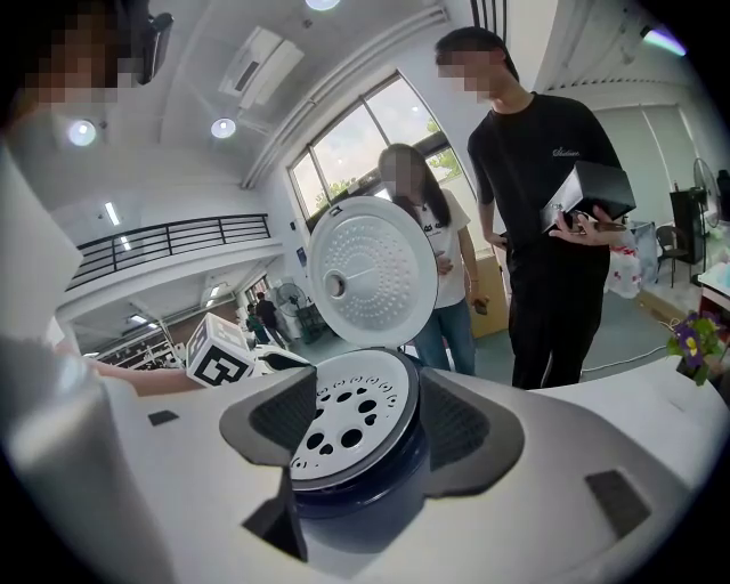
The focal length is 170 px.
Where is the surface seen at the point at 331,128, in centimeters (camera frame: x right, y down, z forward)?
(-75.5, -351.5, 302.0)

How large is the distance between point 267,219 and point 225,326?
5.372m

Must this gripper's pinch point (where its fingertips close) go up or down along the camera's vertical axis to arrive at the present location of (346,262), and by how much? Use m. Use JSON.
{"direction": "up", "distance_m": 0.094}

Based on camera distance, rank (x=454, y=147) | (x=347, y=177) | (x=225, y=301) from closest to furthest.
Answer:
(x=454, y=147)
(x=347, y=177)
(x=225, y=301)

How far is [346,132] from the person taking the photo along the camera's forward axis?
291.7cm

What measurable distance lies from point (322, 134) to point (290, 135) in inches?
30.27

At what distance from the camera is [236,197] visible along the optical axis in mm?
3851

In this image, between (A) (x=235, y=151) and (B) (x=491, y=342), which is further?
(A) (x=235, y=151)

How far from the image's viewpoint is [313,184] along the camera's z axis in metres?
3.700

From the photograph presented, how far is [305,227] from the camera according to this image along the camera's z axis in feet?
13.098

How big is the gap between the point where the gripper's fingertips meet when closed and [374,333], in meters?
0.204

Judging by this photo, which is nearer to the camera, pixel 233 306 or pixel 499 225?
pixel 499 225

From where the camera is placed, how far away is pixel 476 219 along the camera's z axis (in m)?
2.299

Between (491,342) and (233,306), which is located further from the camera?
(233,306)

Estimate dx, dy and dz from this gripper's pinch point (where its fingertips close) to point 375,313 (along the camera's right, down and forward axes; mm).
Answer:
(26, -4, 191)

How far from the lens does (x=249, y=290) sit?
6158mm

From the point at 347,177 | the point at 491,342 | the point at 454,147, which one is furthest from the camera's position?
the point at 347,177

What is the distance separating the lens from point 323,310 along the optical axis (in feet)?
1.177

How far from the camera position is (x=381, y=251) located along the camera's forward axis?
0.881 ft

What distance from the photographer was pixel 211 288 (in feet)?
13.548

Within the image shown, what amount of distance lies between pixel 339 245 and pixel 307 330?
12.795ft

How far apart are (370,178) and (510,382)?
351.5 cm

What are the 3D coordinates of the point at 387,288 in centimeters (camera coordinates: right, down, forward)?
(3.6, 0.5, 27.6)

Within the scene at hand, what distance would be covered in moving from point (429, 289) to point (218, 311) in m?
8.145

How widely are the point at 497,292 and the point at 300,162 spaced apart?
492.7 cm

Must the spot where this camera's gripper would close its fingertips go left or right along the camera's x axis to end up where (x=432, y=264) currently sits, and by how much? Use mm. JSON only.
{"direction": "right", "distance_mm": 96}

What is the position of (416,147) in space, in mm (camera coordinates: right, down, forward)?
(868, -2307, 2369)
